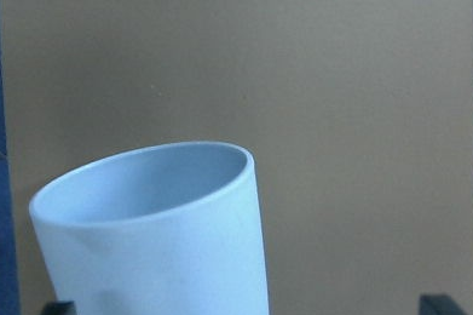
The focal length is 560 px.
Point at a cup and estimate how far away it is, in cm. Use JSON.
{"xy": [149, 233], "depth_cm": 15.9}
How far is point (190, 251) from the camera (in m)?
0.16
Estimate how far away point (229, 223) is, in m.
0.17
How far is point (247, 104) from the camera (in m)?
0.25
